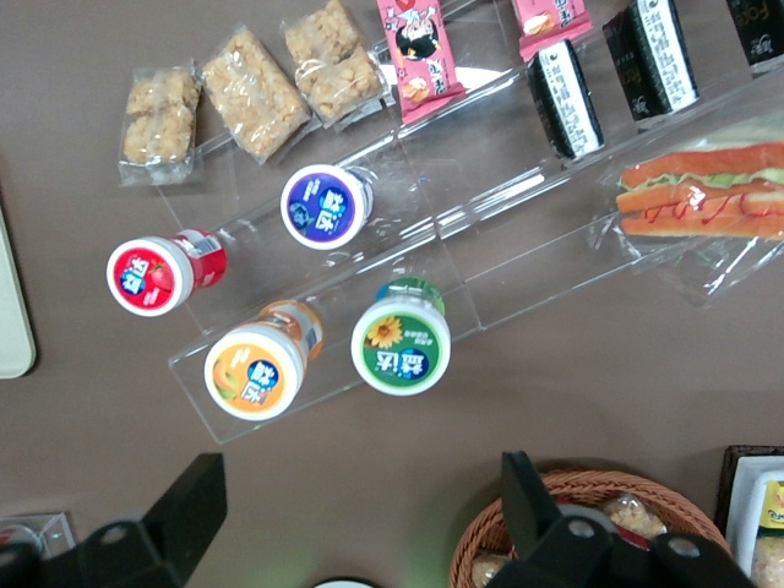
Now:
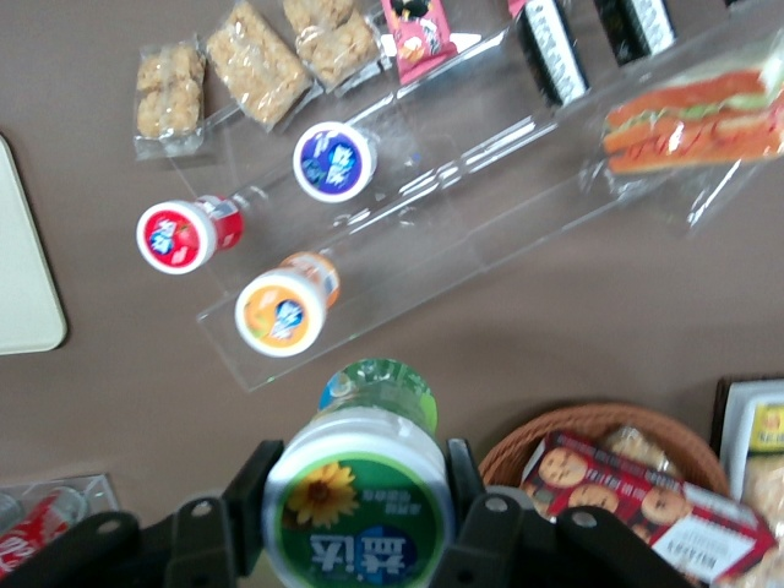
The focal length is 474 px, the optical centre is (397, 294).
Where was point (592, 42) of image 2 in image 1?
[606, 90]
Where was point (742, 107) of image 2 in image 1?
[777, 181]
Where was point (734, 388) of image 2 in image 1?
[743, 462]
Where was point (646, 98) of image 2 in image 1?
[666, 160]
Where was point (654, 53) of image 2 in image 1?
[674, 110]
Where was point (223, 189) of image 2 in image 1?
[211, 219]
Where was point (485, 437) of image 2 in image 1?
[475, 497]
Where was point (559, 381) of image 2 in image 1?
[556, 441]
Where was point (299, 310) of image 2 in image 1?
[274, 372]
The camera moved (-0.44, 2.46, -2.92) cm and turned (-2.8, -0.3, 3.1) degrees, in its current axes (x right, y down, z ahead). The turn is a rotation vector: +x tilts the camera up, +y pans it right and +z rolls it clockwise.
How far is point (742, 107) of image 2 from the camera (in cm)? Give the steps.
Match in image 1: (777, 181)
Lens distortion: small
Corrected for the turn = (777, 181) rotated by (2.8, 0.3, -3.1) degrees = (779, 135)
Shift in x = 779 − 742 = 37 px
Pixels from centre = 779 − 397 = 382 px
Depth = (focal length × move right − pixels from centre × move ahead) ÷ shift = (474 × (-0.44) − 382 × (-2.92)) ÷ 37 = (-208.56 − (-1115.44)) ÷ 37 = 906.88 ÷ 37 = 24.5 cm
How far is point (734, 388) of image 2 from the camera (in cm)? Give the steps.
Match in image 1: (743, 462)
Lens distortion: small
Corrected for the turn = (743, 462) rotated by (2.8, 0.3, -3.1) degrees = (749, 418)
Shift in y = 418 − 388 = 30 px
Pixels from centre = 418 − 294 = 124 px
Depth = (focal length × move down − pixels from centre × move ahead) ÷ shift = (474 × 2.46 − 124 × (-2.92)) ÷ 30 = (1166.04 − (-362.08)) ÷ 30 = 1528.12 ÷ 30 = 50.9 cm
